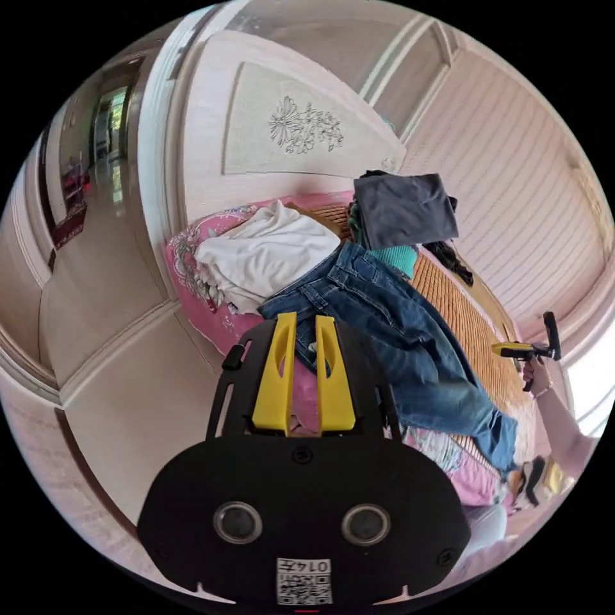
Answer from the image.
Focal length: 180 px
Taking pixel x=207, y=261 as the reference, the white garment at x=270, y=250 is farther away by 0.058 m.
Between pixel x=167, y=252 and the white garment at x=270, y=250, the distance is 0.352 m.
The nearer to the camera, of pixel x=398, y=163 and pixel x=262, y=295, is pixel x=262, y=295.
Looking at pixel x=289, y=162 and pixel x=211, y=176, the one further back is pixel x=289, y=162.
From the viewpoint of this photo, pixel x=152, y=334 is 0.759 m away.
